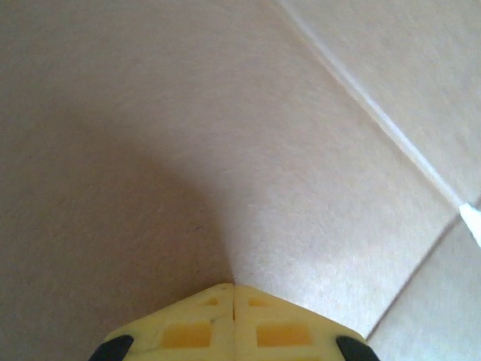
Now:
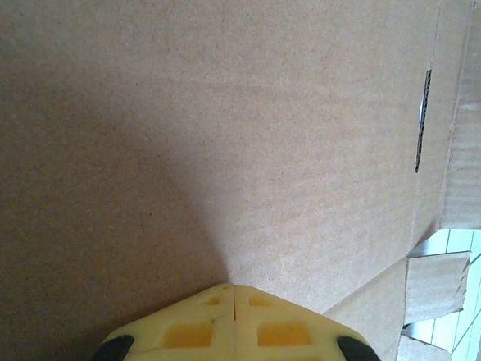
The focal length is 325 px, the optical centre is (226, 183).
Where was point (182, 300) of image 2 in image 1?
on the gripper
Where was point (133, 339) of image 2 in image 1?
on the gripper
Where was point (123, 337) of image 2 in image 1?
on the gripper
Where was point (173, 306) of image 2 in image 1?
on the gripper
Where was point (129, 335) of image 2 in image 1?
on the gripper
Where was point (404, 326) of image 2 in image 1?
out of view
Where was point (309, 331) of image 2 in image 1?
on the gripper
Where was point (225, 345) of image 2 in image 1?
on the gripper
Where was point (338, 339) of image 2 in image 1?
on the gripper
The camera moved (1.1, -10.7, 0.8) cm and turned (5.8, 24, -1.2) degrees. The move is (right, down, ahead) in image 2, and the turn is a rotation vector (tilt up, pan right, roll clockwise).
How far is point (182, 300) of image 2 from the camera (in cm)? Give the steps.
Same point in image 1: it moves with the camera, so can't triangulate
Estimated depth ≈ 8.1 cm
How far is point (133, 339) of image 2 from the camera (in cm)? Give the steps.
Same point in image 1: it moves with the camera, so can't triangulate
Estimated depth ≈ 6.3 cm
